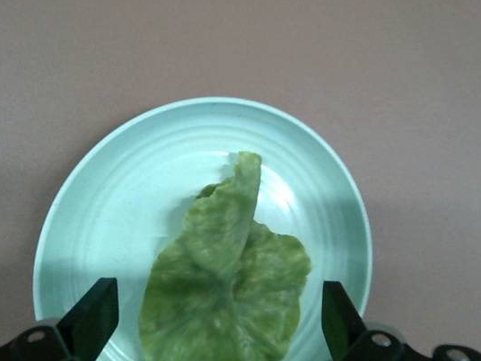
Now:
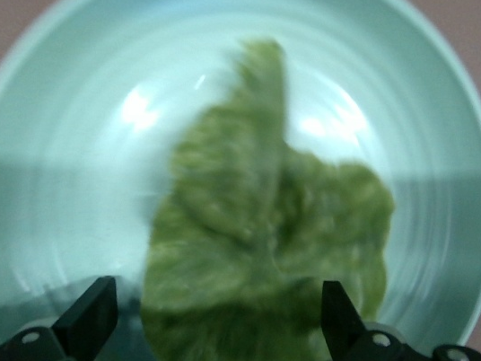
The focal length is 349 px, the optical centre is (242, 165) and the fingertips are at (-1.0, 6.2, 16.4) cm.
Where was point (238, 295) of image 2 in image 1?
[205, 313]
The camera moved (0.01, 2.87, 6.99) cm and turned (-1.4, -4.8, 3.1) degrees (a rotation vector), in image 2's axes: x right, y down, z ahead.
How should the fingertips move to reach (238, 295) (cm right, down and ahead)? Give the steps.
In image 1: (205, 313)
Lens distortion: small
Corrected for the turn = (205, 313) rotated by (1.4, 4.8, -3.1) degrees = (242, 303)
Shift in y = 303 − 295 = 8 px, too small to triangulate
Estimated depth ≈ 14.3 cm
Right of the camera = (x − centre x) × depth / focal length = (238 − 242) × 14.3 / 349 = -0.2 cm
Down from the camera = (y − centre y) × depth / focal length = (295 − 165) × 14.3 / 349 = 5.3 cm
From the fingertips = (right, down, depth) − fingertips = (-0.2, 5.3, 14.3) − (-1.0, 6.2, 16.4) = (0.8, -0.9, -2.1) cm
Is that point where the fingertips would close? maybe
